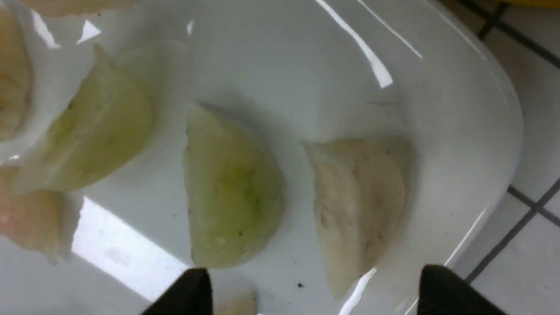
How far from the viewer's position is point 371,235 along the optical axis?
0.168 m

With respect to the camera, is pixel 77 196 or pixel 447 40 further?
pixel 77 196

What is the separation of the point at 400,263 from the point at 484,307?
0.081 metres

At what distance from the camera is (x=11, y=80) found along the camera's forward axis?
0.617 ft

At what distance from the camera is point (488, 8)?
0.156 m

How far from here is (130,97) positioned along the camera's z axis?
0.571 feet

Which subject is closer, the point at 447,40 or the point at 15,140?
the point at 447,40

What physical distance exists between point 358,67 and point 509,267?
0.085 metres

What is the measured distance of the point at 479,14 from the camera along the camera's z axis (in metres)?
0.157

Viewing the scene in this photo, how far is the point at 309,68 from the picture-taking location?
17.0 cm

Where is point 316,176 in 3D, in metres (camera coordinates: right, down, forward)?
(0.012, 0.006, 0.176)

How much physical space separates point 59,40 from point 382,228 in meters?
0.130

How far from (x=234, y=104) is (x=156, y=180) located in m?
0.045

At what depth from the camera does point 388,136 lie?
0.541 ft

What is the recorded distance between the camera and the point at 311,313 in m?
0.194

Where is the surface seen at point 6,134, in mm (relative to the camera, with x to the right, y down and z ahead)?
(-100, -8, 198)

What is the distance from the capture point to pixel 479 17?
15.7 cm

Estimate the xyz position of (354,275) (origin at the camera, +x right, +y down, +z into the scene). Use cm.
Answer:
(2.5, 4.0, 17.7)

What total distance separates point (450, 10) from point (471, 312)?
0.101 metres

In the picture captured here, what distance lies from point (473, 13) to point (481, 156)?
0.043 metres
